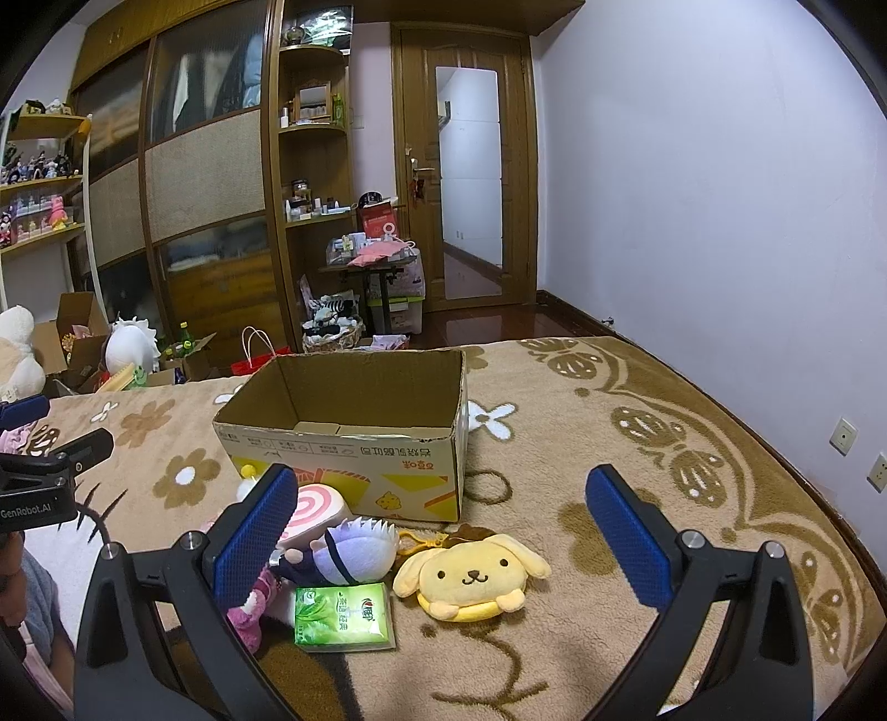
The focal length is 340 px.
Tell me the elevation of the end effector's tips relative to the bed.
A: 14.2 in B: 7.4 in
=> B: 7.4 in
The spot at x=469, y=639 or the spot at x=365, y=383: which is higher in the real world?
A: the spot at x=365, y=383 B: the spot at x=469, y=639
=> A: the spot at x=365, y=383
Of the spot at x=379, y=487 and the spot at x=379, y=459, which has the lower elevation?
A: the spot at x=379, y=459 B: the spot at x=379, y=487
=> B: the spot at x=379, y=487
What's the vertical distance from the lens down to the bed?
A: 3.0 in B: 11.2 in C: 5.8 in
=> B: 11.2 in
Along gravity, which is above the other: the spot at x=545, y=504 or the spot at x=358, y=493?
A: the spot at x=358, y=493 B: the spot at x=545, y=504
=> A: the spot at x=358, y=493
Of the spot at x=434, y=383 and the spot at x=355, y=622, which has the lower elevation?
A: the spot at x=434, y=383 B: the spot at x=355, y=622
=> B: the spot at x=355, y=622
